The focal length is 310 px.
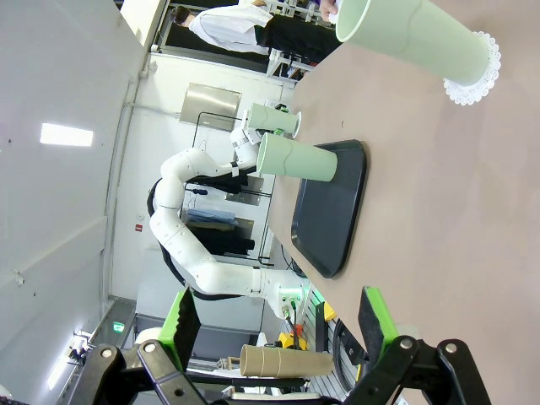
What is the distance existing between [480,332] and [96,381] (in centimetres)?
29.6

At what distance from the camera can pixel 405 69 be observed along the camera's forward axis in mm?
414

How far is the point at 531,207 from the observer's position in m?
0.194

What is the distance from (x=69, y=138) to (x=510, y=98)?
10.759 feet

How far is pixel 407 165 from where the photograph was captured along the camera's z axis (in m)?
0.391

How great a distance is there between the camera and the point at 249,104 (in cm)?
427.7

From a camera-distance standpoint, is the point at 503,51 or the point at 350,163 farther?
the point at 350,163

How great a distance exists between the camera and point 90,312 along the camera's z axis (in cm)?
357.1

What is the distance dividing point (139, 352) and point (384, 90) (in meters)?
0.519

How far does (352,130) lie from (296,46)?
2.094 meters

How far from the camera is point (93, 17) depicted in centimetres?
218.9

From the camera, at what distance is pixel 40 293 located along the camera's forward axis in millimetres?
2236

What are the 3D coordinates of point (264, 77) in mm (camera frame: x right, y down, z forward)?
(-148, -1998, 4274)

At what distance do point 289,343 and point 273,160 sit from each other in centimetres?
66.0

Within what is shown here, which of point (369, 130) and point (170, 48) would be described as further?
point (170, 48)

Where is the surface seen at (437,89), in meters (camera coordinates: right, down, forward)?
(0.211, -0.157, 0.337)

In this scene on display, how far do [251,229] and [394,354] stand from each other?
4378 millimetres

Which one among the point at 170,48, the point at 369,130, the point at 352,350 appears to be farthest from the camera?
the point at 170,48

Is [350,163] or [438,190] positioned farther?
[350,163]

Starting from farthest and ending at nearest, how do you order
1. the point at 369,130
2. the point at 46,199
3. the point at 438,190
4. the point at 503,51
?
the point at 46,199, the point at 369,130, the point at 438,190, the point at 503,51

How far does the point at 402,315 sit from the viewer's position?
348 millimetres

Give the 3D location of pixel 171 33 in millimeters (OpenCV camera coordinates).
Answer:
(-1605, -2780, 4046)

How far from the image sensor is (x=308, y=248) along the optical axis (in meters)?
0.703
